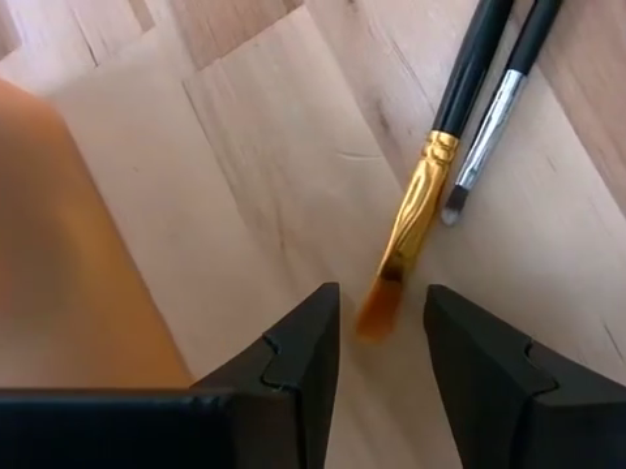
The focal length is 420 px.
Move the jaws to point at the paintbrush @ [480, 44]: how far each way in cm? right 2.1, up 6.5
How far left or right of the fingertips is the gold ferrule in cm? right 0.8
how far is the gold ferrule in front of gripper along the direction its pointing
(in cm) 0.5
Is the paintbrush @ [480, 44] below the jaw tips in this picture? no
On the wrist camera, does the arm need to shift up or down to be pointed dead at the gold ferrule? up
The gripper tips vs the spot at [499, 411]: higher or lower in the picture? higher
